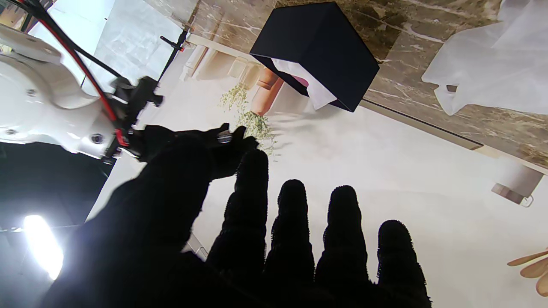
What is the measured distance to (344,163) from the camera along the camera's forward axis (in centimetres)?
60.4

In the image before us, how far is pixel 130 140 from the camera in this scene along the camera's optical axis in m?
0.284

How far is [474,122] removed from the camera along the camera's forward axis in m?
0.341

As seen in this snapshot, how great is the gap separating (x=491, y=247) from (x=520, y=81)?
384mm

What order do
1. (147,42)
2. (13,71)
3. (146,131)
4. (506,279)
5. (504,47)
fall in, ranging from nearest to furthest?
1. (504,47)
2. (13,71)
3. (146,131)
4. (506,279)
5. (147,42)

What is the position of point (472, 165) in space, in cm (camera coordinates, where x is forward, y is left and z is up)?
(46.8, -39.4, -1.6)

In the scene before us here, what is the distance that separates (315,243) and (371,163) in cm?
24.6

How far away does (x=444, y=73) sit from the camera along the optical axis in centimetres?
22.3

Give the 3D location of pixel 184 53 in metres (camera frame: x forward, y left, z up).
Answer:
(1.035, 0.411, 0.463)

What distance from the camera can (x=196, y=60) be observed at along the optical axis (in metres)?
0.978

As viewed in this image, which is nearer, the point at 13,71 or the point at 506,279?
the point at 13,71

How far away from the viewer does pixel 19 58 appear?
0.705 ft

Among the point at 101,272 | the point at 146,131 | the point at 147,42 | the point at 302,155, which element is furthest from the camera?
the point at 147,42

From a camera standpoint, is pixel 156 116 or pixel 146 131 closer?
pixel 146 131

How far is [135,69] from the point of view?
1.848 m

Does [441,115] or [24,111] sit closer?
[24,111]

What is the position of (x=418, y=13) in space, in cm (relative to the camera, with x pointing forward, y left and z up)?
(20.2, -12.3, 12.6)

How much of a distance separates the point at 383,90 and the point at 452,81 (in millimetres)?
190

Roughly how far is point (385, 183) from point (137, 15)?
2.445 m

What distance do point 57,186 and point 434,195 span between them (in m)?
3.290

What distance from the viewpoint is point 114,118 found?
26.6 centimetres

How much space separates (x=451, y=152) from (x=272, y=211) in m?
0.463

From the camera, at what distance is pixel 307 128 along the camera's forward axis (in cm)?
67.2
